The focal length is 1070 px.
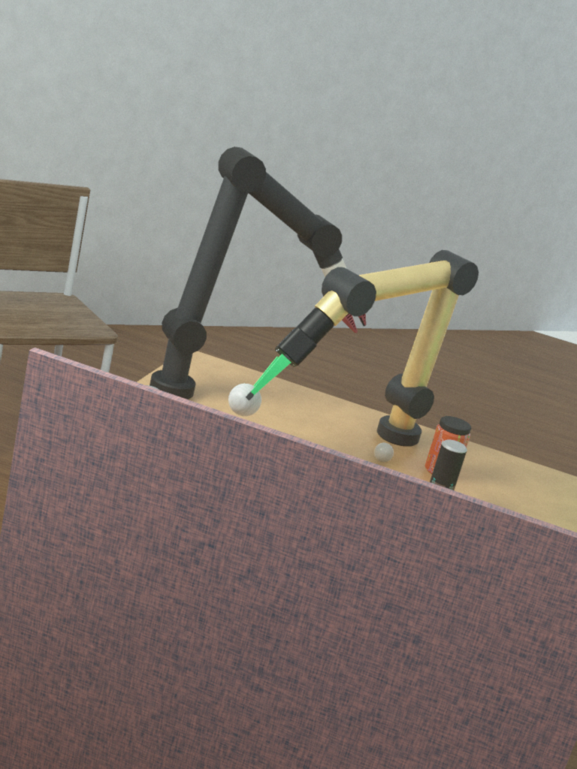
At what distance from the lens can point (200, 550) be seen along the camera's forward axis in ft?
6.256

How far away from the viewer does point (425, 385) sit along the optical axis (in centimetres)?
243.6

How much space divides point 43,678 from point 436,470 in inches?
34.67

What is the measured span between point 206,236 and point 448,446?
26.89 inches

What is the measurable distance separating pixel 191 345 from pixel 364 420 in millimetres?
469

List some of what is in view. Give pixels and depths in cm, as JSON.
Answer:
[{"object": "ball", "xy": [242, 402], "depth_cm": 213.4}]

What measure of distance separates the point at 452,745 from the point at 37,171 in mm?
3321

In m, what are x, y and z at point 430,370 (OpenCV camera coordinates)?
(0.322, -0.031, 2.425)

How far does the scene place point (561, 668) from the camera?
1.770 m

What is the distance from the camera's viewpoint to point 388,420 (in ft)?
8.176

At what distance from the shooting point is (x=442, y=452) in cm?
216.8

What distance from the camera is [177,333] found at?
2.333 meters

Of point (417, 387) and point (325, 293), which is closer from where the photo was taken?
point (325, 293)

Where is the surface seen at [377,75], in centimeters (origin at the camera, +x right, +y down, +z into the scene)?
(43.4, -150.8, 522.7)

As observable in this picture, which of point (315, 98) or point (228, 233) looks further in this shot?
point (315, 98)

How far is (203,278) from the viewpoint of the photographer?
232.0 cm

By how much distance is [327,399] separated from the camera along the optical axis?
2625 millimetres

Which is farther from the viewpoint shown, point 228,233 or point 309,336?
point 228,233
